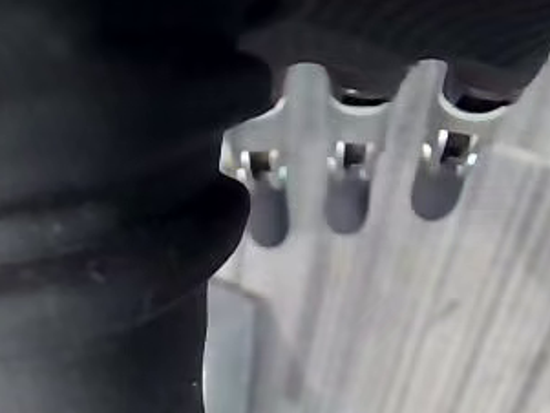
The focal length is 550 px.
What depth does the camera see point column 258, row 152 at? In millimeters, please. I'd say 156 millimeters.
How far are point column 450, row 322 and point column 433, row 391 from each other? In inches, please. Somewhere around 4.0 inches.
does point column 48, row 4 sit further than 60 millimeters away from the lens no
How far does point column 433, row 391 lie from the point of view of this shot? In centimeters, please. It's 66.5 centimeters away.
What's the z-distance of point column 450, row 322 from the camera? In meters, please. 0.636 meters.
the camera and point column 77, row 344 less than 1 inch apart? no
